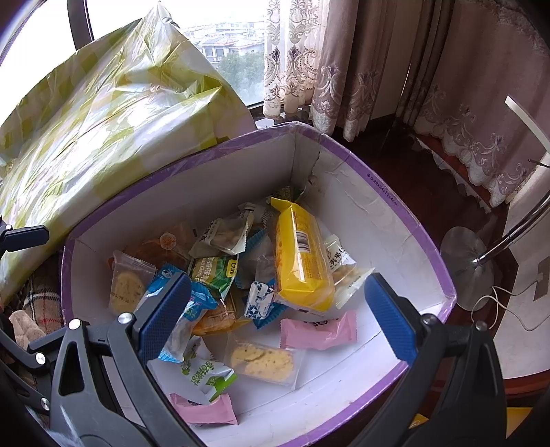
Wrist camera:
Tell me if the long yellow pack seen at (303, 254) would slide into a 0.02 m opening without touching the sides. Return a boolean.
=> False
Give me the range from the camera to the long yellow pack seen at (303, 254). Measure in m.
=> 0.186 m
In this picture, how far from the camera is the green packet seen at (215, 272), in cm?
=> 19.5 cm
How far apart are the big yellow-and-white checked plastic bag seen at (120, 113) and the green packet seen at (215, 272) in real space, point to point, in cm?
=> 25.8 cm
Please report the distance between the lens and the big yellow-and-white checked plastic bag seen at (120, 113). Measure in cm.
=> 21.3 cm
